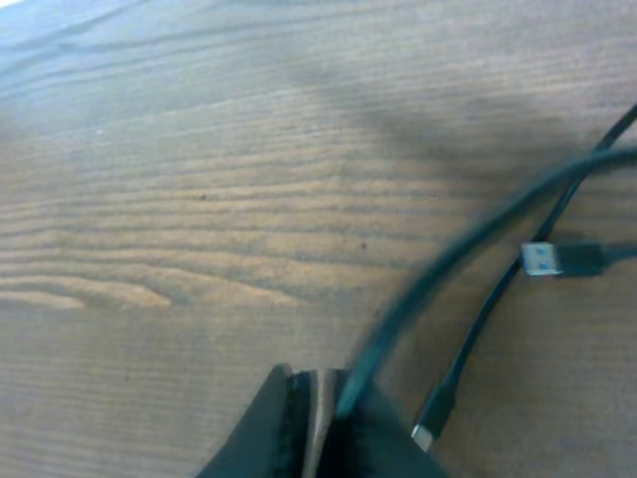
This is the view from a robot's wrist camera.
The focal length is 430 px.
**I'd like to know which is nearer the camera: the point at x=536, y=106 or the point at x=619, y=292.**
the point at x=619, y=292

**depth from camera for the point at x=44, y=391**
23.3 cm

**From where this photo was taken, how far away is the point at x=105, y=312?**
24.3 cm

**What distance is the point at x=137, y=348 from the camera at?**
22.6 cm

**The point at x=173, y=372 — depth?**
21.4 cm

